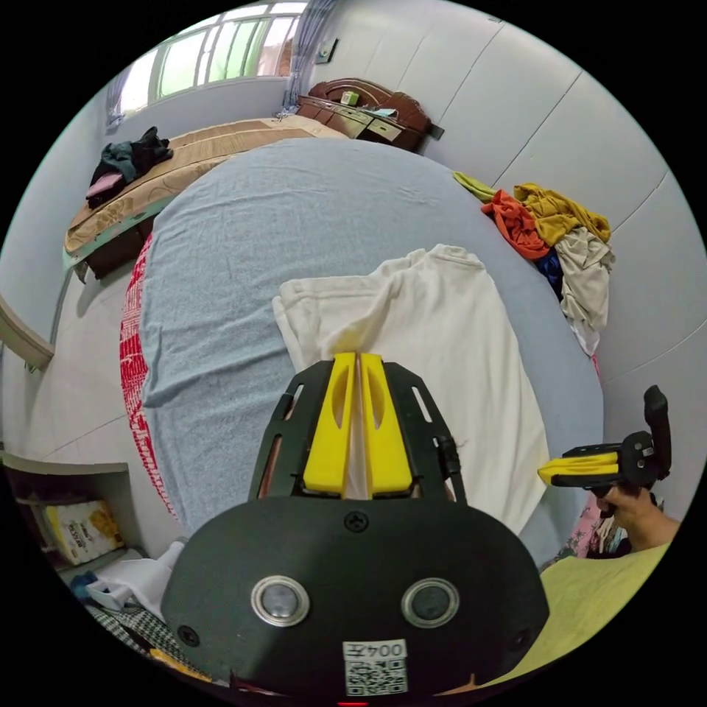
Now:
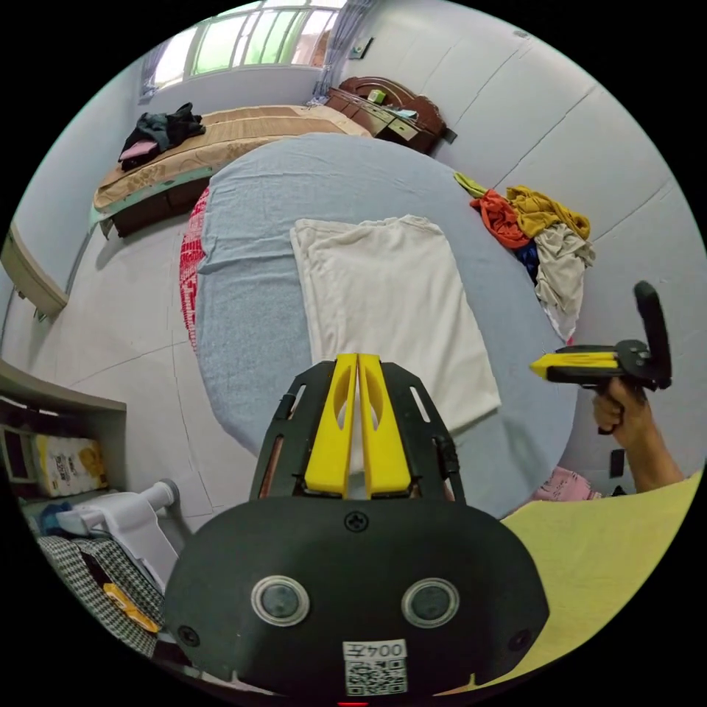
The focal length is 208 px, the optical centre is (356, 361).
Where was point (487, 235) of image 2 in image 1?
[508, 248]
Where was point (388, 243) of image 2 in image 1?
[426, 299]
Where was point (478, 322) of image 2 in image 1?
[532, 386]
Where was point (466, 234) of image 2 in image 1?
[493, 254]
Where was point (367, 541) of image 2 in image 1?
on the gripper
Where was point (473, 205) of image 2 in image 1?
[485, 210]
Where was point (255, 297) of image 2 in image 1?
[242, 447]
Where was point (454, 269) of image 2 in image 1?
[506, 322]
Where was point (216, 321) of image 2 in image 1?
[196, 492]
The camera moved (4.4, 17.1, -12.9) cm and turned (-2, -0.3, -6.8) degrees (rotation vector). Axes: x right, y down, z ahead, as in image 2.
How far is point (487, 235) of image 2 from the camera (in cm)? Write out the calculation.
In image 1: (508, 248)
Lens distortion: too large to triangulate
Estimated depth ≈ 66.6 cm
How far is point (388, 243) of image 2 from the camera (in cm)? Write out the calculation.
In image 1: (426, 299)
Lens distortion: too large to triangulate
Estimated depth ≈ 41.0 cm
